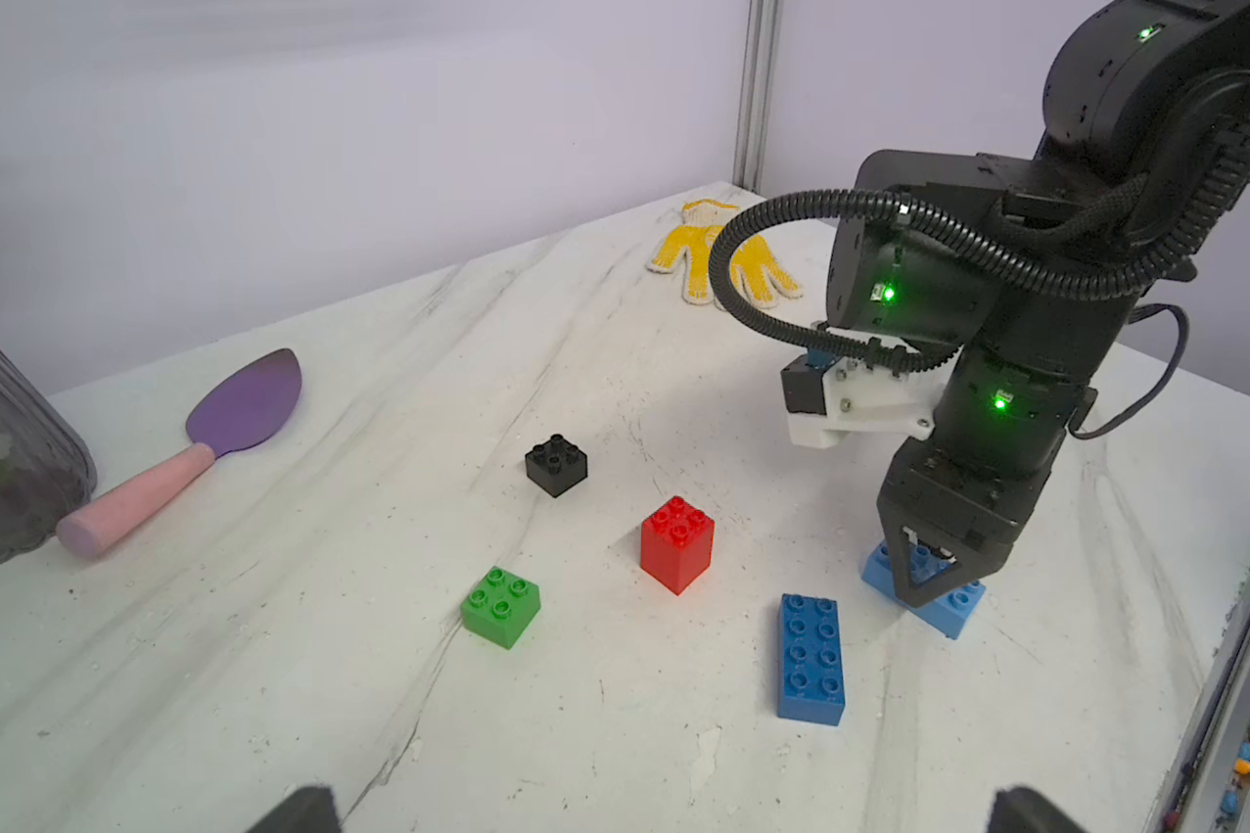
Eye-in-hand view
Teleop here, how wide is the lego so I can set the jaws (centimeters)?
5.3 cm.
From where this photo was taken, how far away is the lego (centimeters)?
38.8 cm.
